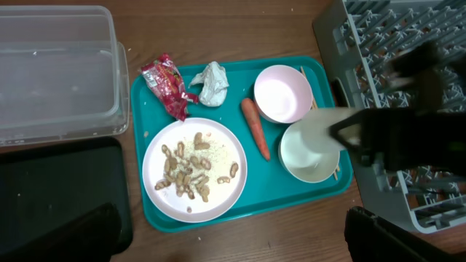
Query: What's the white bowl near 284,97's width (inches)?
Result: Around 4.6 inches, I'd say.
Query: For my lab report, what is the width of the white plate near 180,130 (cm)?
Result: 18.7 centimetres
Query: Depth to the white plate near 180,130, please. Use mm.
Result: Its depth is about 445 millimetres.
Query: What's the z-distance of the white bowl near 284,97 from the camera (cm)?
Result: Estimated at 49.6 centimetres.
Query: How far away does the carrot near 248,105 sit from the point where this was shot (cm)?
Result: Depth: 46.1 centimetres.
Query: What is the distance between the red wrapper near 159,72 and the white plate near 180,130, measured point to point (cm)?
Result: Roughly 11.5 centimetres in a straight line.
